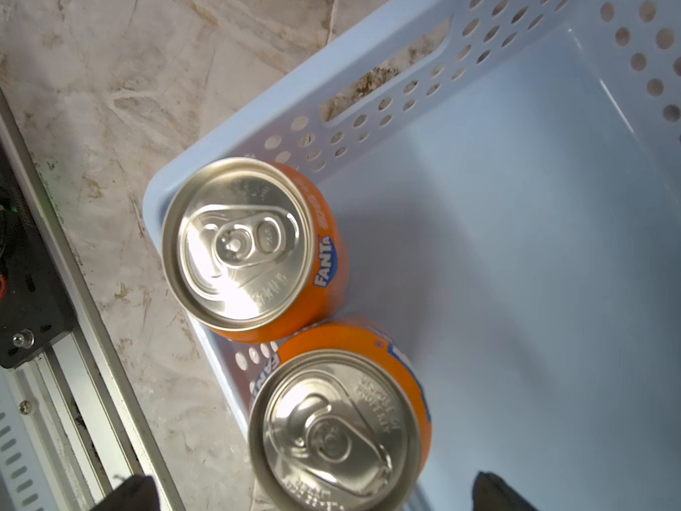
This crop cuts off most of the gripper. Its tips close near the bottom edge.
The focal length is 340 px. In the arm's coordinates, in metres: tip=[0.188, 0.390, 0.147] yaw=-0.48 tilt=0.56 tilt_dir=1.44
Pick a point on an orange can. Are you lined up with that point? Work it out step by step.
Orange can: pixel (335, 438)
Spot straight below the gripper: (324, 472)
Offset right in the picture ≈ 0.003 m
Offset up in the picture ≈ 0.011 m
Picture right, in the arm's axes = (cos(yaw), sin(yaw)) = (cos(-0.48), sin(-0.48)) = (0.887, -0.462)
Picture up, in the arm's axes = (-sin(yaw), cos(yaw)) = (0.462, 0.887)
Move = offset right * picture right + offset up * picture up = 0.003 * (0.887, -0.462) + 0.011 * (0.462, 0.887) = (0.008, 0.008) m
Goal = tip + move = (0.188, 0.390) + (0.008, 0.008) = (0.196, 0.398) m
Distance to move = sqrt(0.008^2 + 0.008^2) = 0.011 m
Lined up (within 0.02 m)? 0.011 < 0.02, so yes
